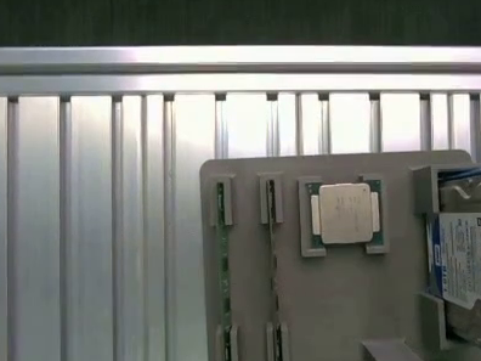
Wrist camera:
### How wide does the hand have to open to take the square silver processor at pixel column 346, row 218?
4.0 centimetres

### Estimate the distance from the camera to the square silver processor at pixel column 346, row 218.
34.6 centimetres

